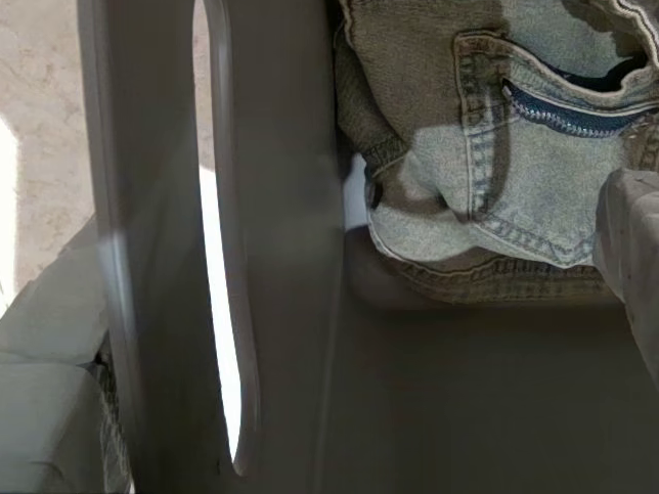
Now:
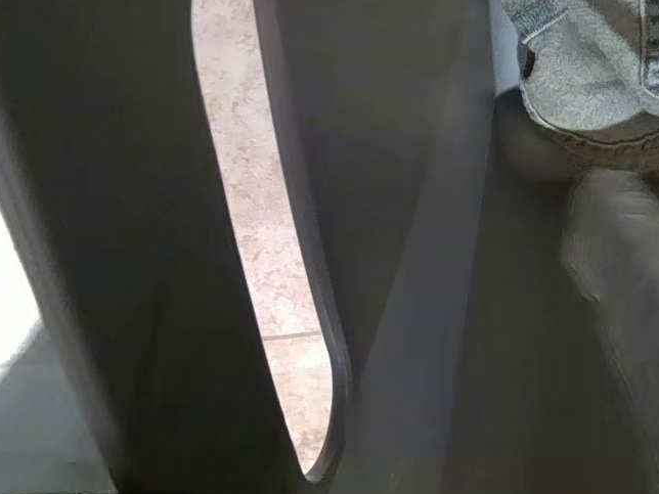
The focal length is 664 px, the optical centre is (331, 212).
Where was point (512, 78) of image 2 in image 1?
[358, 216]
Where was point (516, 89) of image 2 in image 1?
[362, 225]
